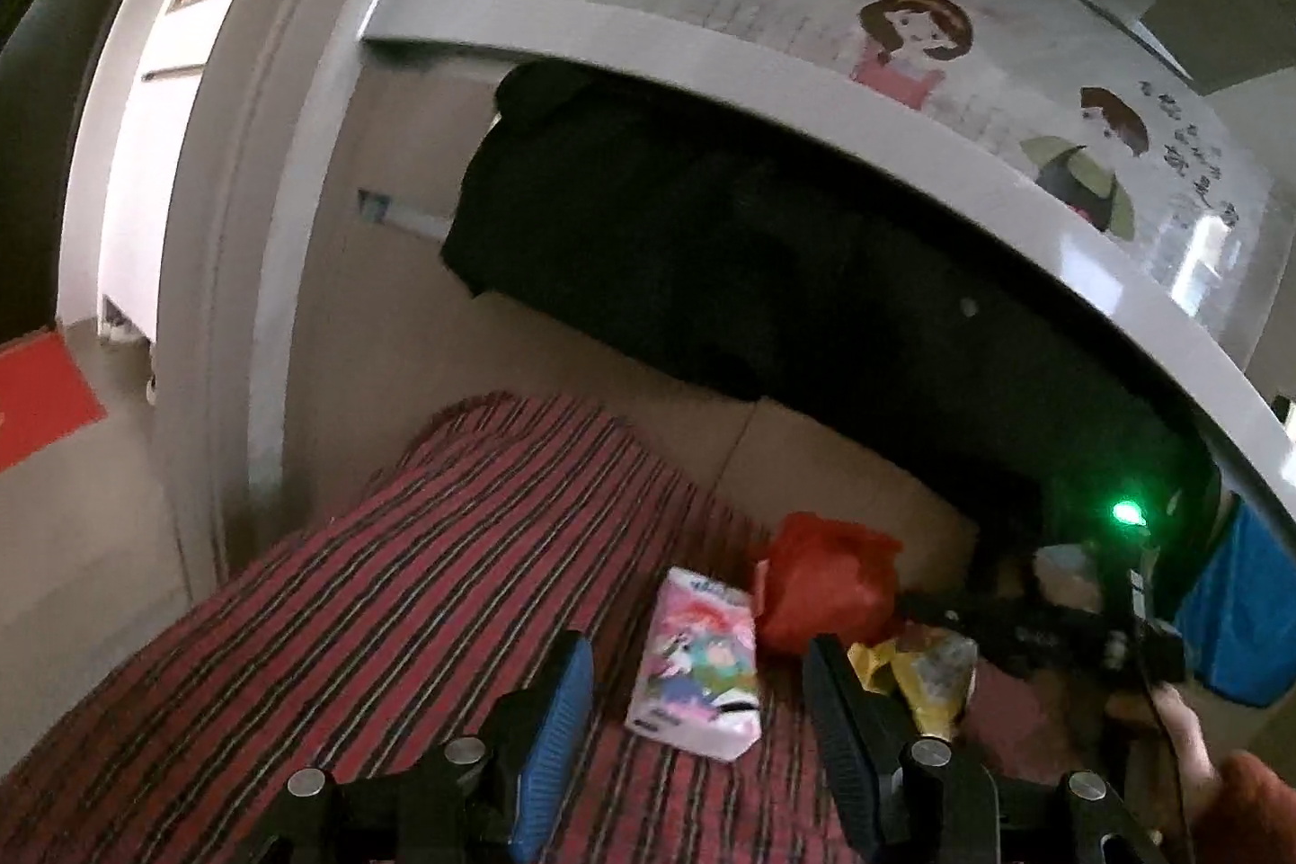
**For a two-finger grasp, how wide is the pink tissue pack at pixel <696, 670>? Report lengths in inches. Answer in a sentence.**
The width across the pink tissue pack at pixel <696, 670> works out to 2.2 in.

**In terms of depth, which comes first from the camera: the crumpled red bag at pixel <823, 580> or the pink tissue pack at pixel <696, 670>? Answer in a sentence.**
Of the crumpled red bag at pixel <823, 580> and the pink tissue pack at pixel <696, 670>, nearest the camera position is the pink tissue pack.

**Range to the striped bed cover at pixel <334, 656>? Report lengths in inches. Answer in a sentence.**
The striped bed cover at pixel <334, 656> sits 7.2 in from the camera.

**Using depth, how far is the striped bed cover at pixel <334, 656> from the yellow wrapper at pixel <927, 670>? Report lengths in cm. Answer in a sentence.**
As the crow flies, the striped bed cover at pixel <334, 656> to the yellow wrapper at pixel <927, 670> is 29.8 cm.

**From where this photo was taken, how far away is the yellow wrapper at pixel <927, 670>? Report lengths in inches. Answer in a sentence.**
The yellow wrapper at pixel <927, 670> has a depth from the camera of 11.2 in.

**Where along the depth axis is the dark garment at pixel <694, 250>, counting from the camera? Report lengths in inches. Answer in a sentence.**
Relative to the camera, the dark garment at pixel <694, 250> sits at a depth of 13.6 in.

